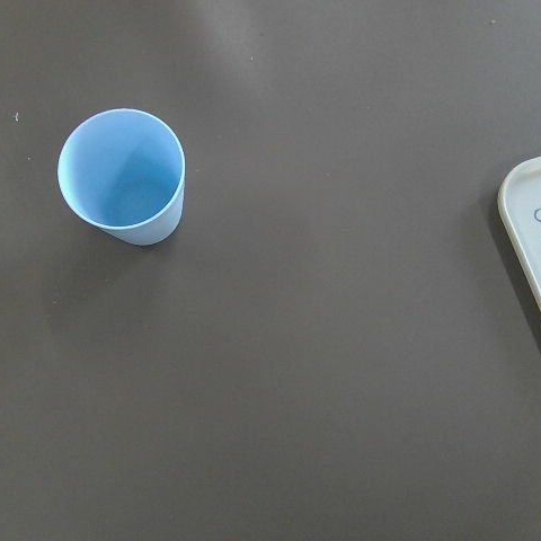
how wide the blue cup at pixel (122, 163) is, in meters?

~0.078 meters

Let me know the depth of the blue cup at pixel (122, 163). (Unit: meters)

~0.375 meters

